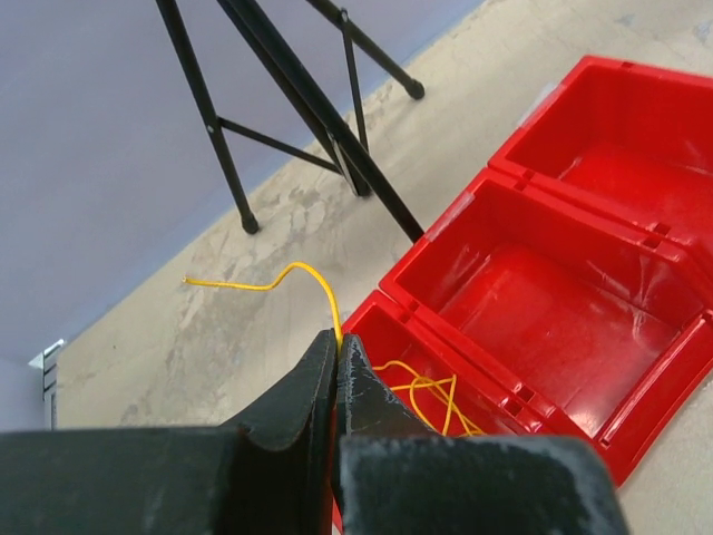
depth to the red bin at x=578, y=322: 312 mm
camera depth of point x=233, y=354: 442 mm
deeper object, point x=646, y=133 vs point x=254, y=324: point x=254, y=324
closer: point x=250, y=453 or point x=392, y=237: point x=250, y=453
point x=646, y=133 to the red bin at x=578, y=322 dist: 158 mm
lens-to-point x=550, y=66 distance: 445 mm
straight-line distance point x=550, y=66 to point x=250, y=453: 508 mm
distance point x=233, y=354 to point x=392, y=237: 200 mm
